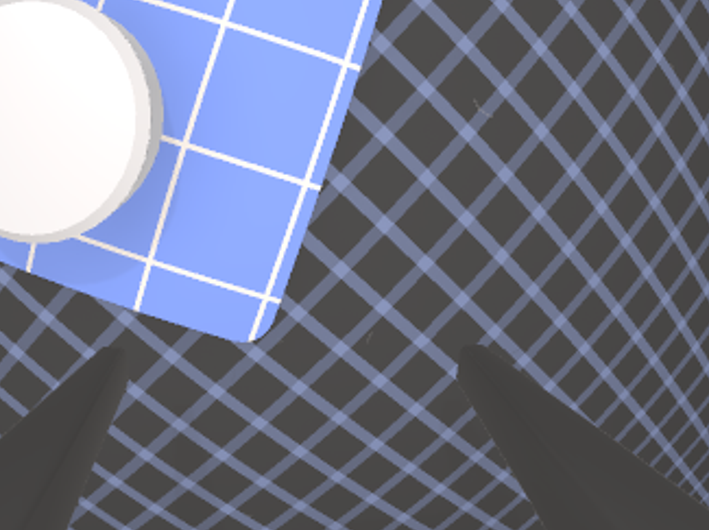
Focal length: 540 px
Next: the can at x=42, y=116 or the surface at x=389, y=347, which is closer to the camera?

The can at x=42, y=116.

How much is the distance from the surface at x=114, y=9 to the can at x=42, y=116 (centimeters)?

Roughly 5.5 cm.

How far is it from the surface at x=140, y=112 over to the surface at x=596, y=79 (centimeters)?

Roughly 19.0 cm.

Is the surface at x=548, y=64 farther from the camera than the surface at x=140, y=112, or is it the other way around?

The surface at x=548, y=64.

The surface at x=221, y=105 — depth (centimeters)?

Roughly 18.6 cm.

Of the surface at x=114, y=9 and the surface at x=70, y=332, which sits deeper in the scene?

The surface at x=70, y=332.

